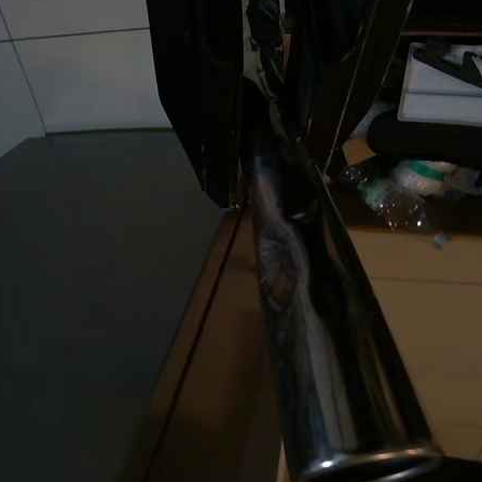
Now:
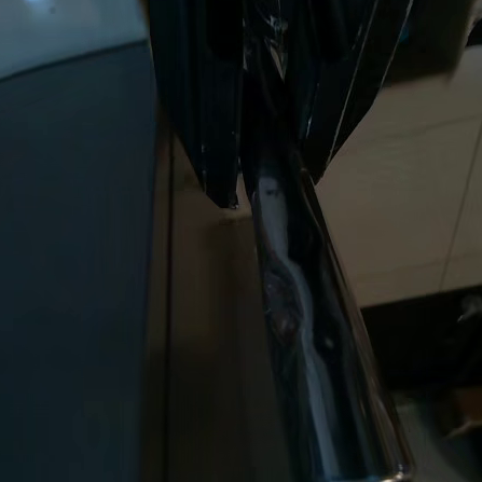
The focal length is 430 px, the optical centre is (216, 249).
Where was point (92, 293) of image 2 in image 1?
[110, 349]
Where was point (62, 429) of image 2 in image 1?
[31, 474]
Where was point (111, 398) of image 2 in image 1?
[88, 460]
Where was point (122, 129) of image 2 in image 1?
[193, 205]
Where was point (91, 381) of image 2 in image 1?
[76, 435]
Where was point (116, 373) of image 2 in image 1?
[102, 437]
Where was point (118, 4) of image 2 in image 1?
hidden
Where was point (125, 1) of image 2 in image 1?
hidden
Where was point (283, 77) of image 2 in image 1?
on the gripper
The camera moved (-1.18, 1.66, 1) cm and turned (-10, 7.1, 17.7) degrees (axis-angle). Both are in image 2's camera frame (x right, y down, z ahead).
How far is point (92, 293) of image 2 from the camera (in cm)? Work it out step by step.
Match in image 1: (110, 349)
Lens distortion: small
Without the rotation = (110, 349) rotated by (10, -7.1, -17.7) degrees = (81, 311)
Shift in y = 311 − 293 = 18 px
Pixels from centre = 311 − 249 = 62 px
Depth = (focal length × move down − pixels from centre × move ahead) / shift = (430 × 1.66 − 62 × 1) / 18 = (713.8 − 62) / 18 = 651.8 / 18 = 36.2 cm
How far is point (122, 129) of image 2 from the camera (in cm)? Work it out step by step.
Match in image 1: (193, 205)
Lens distortion: small
Without the rotation = (193, 205) rotated by (10, -7.1, -17.7) degrees = (113, 145)
Shift in y = 145 − 129 = 16 px
Pixels from centre = 145 − 249 = -104 px
Depth = (focal length × move down − pixels from centre × move ahead) / shift = (430 × 1.66 − (-104) × 1) / 16 = (713.8 − (-104)) / 16 = 817.8 / 16 = 51.1 cm
